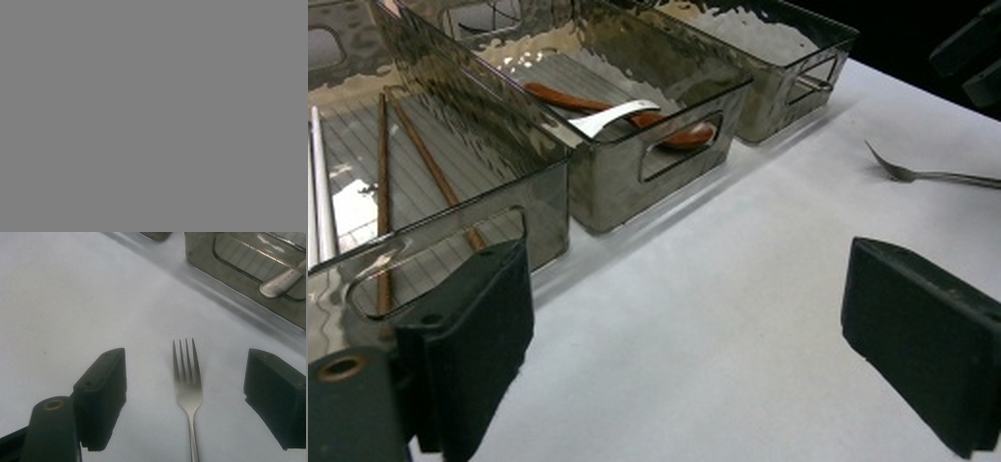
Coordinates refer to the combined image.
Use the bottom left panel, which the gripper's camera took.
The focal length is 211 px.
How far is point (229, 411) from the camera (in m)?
0.180
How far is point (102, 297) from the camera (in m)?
0.222
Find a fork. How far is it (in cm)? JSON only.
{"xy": [189, 392], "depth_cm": 18.8}
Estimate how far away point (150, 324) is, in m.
0.209
